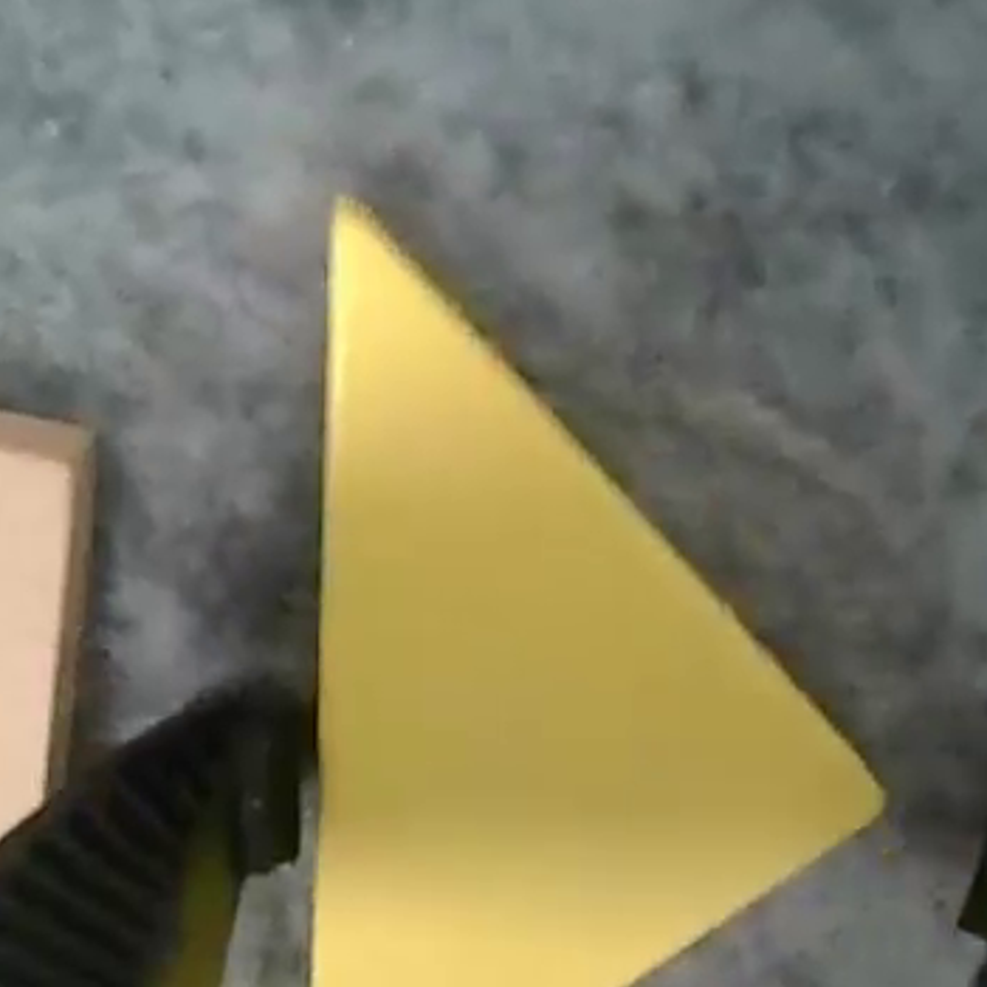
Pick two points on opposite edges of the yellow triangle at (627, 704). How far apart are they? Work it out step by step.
True size ≈ 4.1 cm
Endpoints: (319, 696), (813, 709)
Apparent size = √((813 − 319)² + (709 − 696)²) = 494 px
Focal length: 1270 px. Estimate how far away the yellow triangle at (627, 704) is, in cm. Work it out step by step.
Depth = focal length × true size ÷ apparent size = 1270 × 4.1 ÷ 494 = 10.5 cm
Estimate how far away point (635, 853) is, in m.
0.111
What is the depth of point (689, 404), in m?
0.103
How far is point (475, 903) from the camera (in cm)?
11.3
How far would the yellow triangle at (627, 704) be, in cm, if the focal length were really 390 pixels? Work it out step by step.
Depth = focal length × true size ÷ apparent size = 390 × 4.1 ÷ 494 = 3.2 cm
